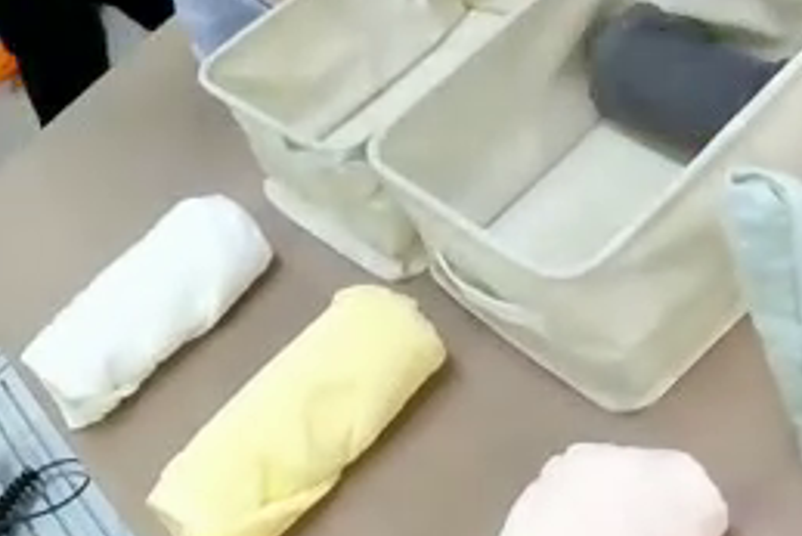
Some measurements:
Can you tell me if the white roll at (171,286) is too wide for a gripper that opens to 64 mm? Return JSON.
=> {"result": true}
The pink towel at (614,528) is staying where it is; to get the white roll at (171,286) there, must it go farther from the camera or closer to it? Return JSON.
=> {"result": "closer"}
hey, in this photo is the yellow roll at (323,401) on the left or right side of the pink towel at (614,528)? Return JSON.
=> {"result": "left"}
